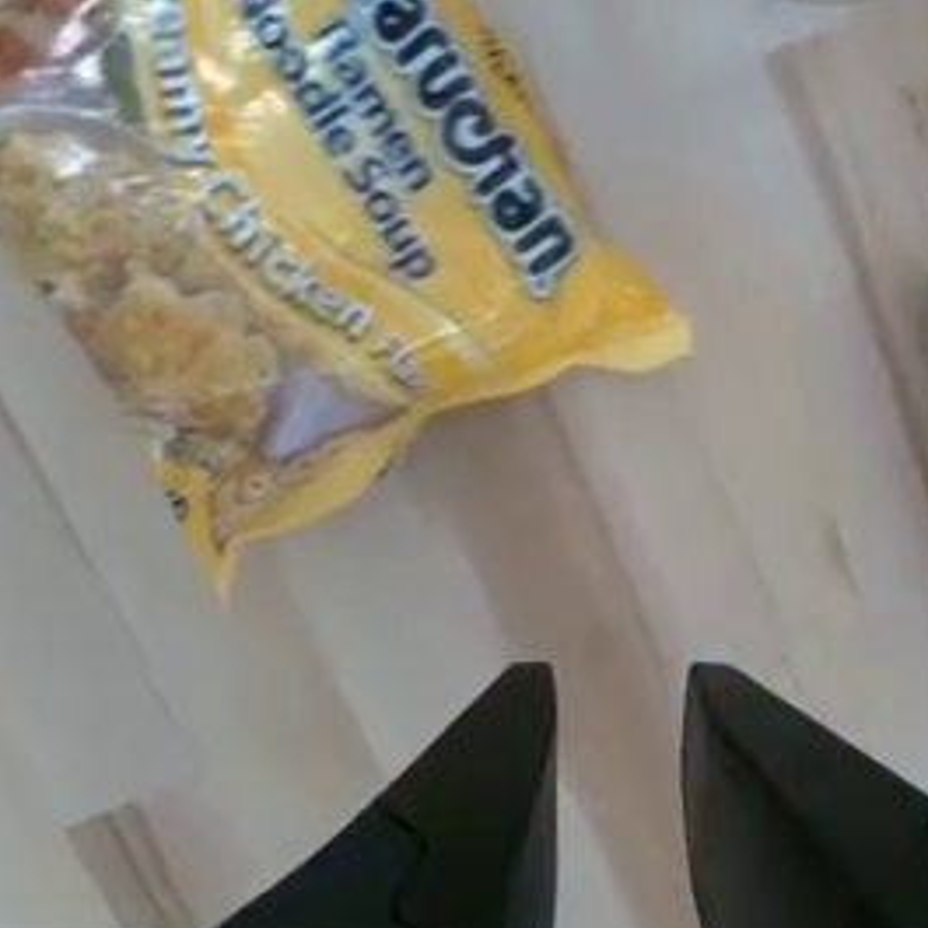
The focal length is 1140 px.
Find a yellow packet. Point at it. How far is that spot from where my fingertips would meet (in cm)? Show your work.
Where the fingertips would meet: pixel (621, 717), depth ≈ 10.9 cm
Yellow packet: pixel (232, 110), depth ≈ 23.0 cm
Ahead = object depth - fingertip depth = 23.0 - 10.9 = 12.1 cm
Right of the fingertips ≈ -6.7 cm
Down from the fingertips ≈ -10.3 cm
Total distance = sqrt(ahead^2 + right^2 + down^2) = sqrt(12.1^2 + (-6.7)^2 + (-10.3)^2) = 17.2 cm
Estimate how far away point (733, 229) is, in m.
0.267
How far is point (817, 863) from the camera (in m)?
0.068
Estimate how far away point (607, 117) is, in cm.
26.1
